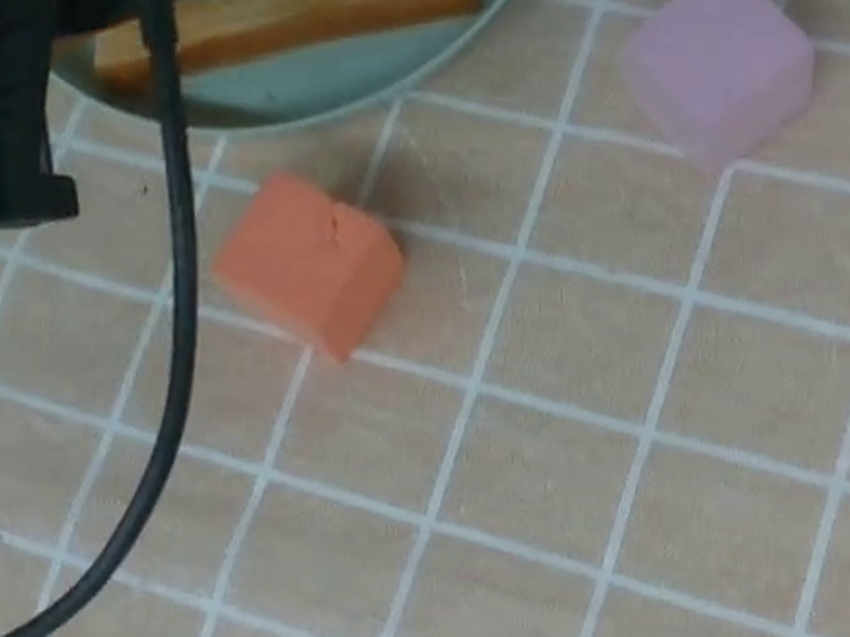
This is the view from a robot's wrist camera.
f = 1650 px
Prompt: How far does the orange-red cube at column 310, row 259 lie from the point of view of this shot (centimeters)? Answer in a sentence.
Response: The camera is separated from the orange-red cube at column 310, row 259 by 43.4 cm.

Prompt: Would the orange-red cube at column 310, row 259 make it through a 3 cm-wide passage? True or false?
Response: False.

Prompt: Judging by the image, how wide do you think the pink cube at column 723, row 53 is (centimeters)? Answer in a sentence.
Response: The pink cube at column 723, row 53 has a width of 4.2 cm.

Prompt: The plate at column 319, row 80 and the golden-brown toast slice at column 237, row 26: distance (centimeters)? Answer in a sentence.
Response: Measured point to point, the plate at column 319, row 80 and the golden-brown toast slice at column 237, row 26 are 2.9 cm apart.

